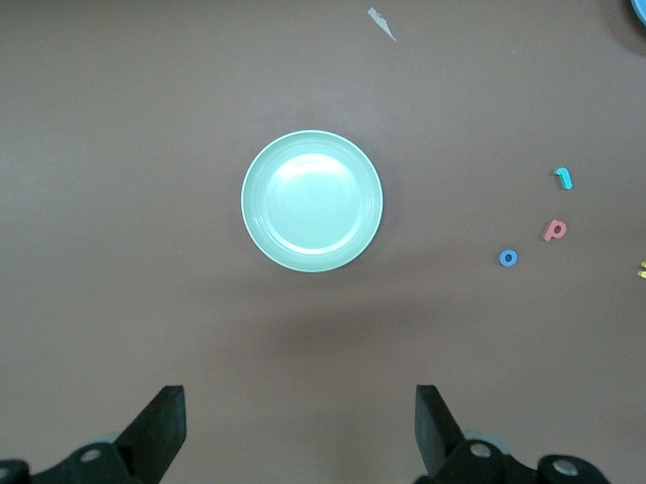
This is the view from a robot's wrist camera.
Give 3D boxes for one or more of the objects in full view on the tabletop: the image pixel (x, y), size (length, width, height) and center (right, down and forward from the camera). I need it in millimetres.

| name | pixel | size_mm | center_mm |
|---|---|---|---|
| mint green plate | [312, 200] | [193, 192, 20] | [-15, -56, 560] |

